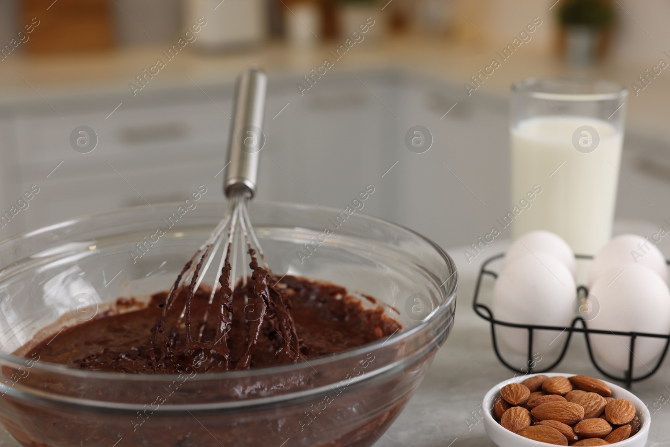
### How wide must the gripper open to fit around the white egg at (533, 301) in m?
Something like 0.042 metres.

### Wider than 0.03 metres? I mean the whisk metal handle at (246, 132).
No

### Is the breadth of the glass of milk at (566, 158) smaller than 0.18 metres?
Yes

### Need the chocolate batter at (137, 332)'s length. I need it in m.
Roughly 0.187 metres at its longest.

